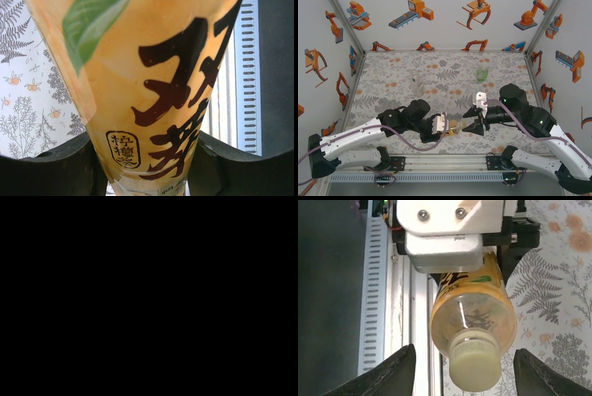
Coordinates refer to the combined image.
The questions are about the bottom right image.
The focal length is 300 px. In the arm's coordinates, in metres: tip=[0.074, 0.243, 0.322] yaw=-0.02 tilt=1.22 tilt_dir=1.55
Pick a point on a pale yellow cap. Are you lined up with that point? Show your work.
Pale yellow cap: pixel (476, 362)
Where the gripper would land if lowered straight down: (464, 358)
Offset right in the image ≈ 0.006 m
Offset up in the image ≈ -0.002 m
Image right, in the arm's axes = (cos(yaw), sin(yaw)) = (cos(-0.02), sin(-0.02)) = (1.000, -0.020)
Image up, in the arm's axes = (-sin(yaw), cos(yaw)) = (0.020, 1.000)
Move = offset right × image right + offset up × image up = 0.006 × (1.000, -0.020) + (-0.002) × (0.020, 1.000) = (0.006, -0.002) m
Target = tip + move = (0.074, 0.243) + (0.006, -0.002) = (0.080, 0.241) m
Length of the move = √(0.006² + (-0.002)²) = 0.006 m
Lined up (within 0.02 m)? 0.006 < 0.02, so yes
